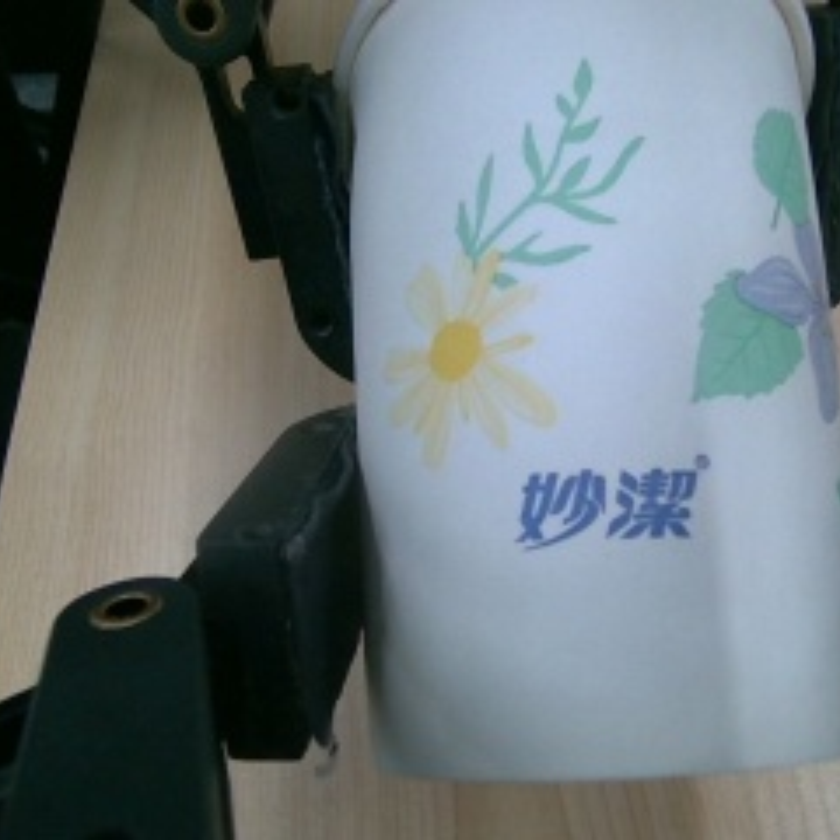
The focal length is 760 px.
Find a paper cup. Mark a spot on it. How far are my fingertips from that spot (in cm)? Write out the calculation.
Where the fingertips would meet: at (587, 464), depth: about 11.2 cm
Paper cup: at (617, 638), depth: about 6.7 cm
Forward = object depth - fingertip depth = 6.7 - 11.2 = -4.5 cm
Right of the fingertips: about -0.1 cm
Down from the fingertips: about 1.3 cm
Total distance = sqrt(forward^2 + right^2 + down^2) = sqrt((-4.5)^2 + (-0.1)^2 + 1.3^2) = 4.7 cm
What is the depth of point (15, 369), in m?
0.292
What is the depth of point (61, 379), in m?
0.223
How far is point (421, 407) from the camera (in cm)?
7.4
